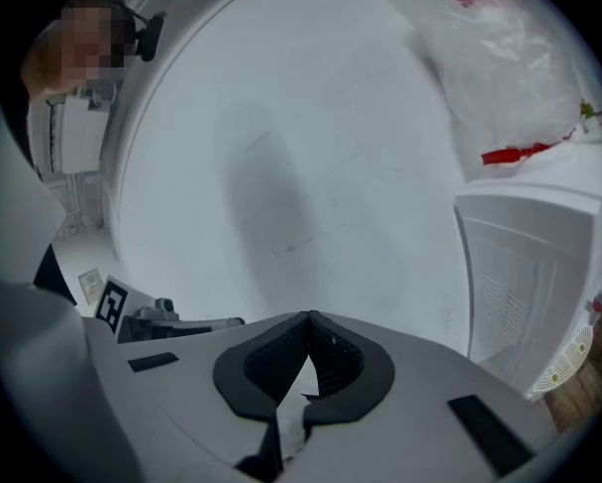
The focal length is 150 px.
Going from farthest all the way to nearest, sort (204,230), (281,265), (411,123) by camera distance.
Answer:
(204,230)
(281,265)
(411,123)

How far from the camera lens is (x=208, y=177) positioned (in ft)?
1.421

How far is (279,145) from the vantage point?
335 millimetres

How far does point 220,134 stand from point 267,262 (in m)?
0.429

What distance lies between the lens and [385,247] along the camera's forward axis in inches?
12.68

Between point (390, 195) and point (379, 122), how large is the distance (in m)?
0.165

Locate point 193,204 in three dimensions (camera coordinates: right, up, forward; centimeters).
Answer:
(-40.7, 13.7, 49.2)

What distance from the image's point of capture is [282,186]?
364 millimetres

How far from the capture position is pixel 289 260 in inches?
16.42

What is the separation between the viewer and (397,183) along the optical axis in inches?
10.85

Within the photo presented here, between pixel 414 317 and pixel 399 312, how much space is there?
52 millimetres

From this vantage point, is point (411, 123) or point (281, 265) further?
point (281, 265)

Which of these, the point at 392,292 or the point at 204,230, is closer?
the point at 392,292

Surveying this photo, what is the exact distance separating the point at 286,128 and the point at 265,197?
0.185 meters

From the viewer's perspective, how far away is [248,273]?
0.486m

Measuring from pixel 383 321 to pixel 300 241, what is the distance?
0.337m

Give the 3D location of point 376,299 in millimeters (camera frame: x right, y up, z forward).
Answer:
(203, -156, 363)

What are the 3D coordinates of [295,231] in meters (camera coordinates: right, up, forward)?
(-0.014, 0.026, 0.387)

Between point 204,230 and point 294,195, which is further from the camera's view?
point 204,230

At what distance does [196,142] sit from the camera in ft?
1.358

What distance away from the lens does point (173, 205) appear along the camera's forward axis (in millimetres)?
541

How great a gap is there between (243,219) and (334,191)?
0.274m

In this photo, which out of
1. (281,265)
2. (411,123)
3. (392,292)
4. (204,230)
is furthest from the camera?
(204,230)
